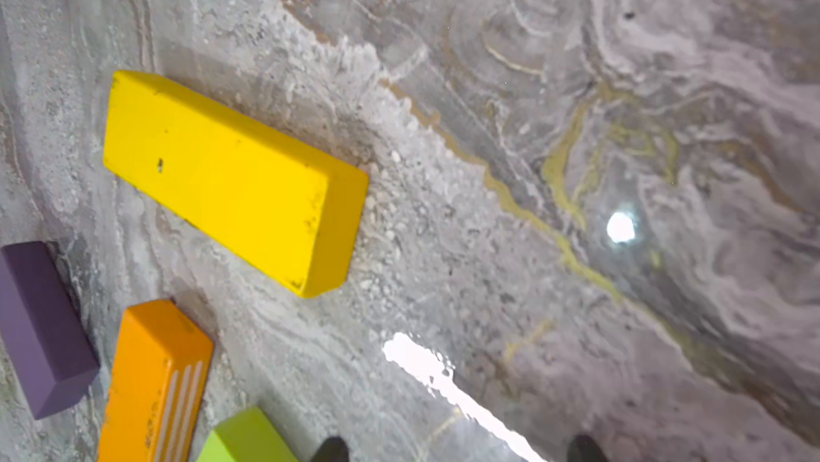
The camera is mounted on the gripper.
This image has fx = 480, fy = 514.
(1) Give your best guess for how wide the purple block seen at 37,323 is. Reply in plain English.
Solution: The width of the purple block seen at 37,323 is 3.1 cm.
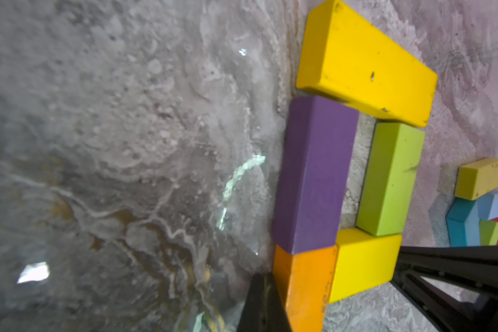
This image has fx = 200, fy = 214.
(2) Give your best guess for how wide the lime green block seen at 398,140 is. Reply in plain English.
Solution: The width of the lime green block seen at 398,140 is 3.1 cm.
